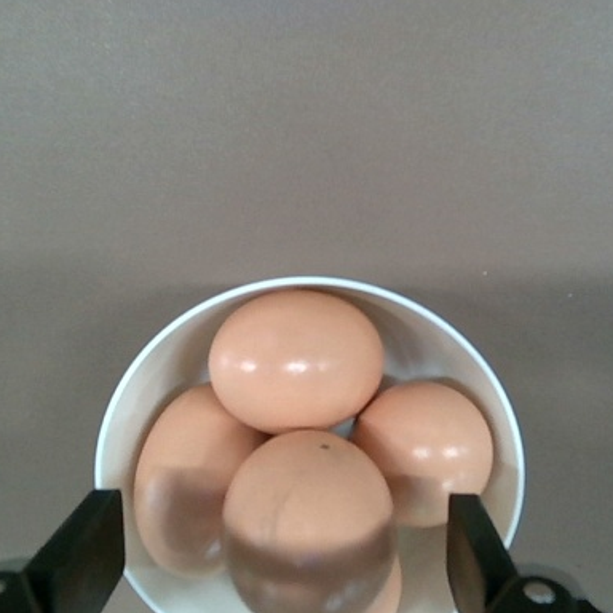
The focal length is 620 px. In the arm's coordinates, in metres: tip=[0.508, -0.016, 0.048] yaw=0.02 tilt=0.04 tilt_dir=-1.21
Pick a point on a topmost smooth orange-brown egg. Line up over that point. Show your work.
Topmost smooth orange-brown egg: at (307, 527)
Spot straight below the gripper: (290, 511)
Error right in the picture ≈ 0.005 m
Error up in the picture ≈ 0.007 m (measured parallel to the ground, though from here the point appears below the landing spot)
Picture right, in the arm's axes = (cos(yaw), sin(yaw)) = (cos(0.02), sin(0.02)) = (1.000, 0.020)
Picture up, in the arm's axes = (-sin(yaw), cos(yaw)) = (-0.020, 1.000)
Move = error right × picture right + error up × picture up = 0.005 × (1.000, 0.020) + 0.007 × (-0.020, 1.000) = (0.005, 0.007) m
New position = tip + move = (0.508, -0.016) + (0.005, 0.007) = (0.513, -0.009) m
Distance to move = √(0.005² + 0.007²) = 0.009 m
Lined up to begin with (within 0.02 m)? 0.009 < 0.02, so yes
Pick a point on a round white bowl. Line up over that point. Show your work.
Round white bowl: at (173, 364)
Spot straight below the gripper: (290, 511)
Error right in the picture ≈ -0.034 m
Error up in the picture ≈ 0.034 m
Picture right, in the arm's axes = (cos(yaw), sin(yaw)) = (cos(0.02), sin(0.02)) = (1.000, 0.020)
Picture up, in the arm's axes = (-sin(yaw), cos(yaw)) = (-0.020, 1.000)
Move = error right × picture right + error up × picture up = -0.034 × (1.000, 0.020) + 0.034 × (-0.020, 1.000) = (-0.035, 0.033) m
New position = tip + move = (0.508, -0.016) + (-0.035, 0.033) = (0.473, 0.017) m
Distance to move = √((-0.035)² + 0.033²) = 0.048 m
Lined up to begin with (within 0.02 m)? 0.048 ≥ 0.02, so no
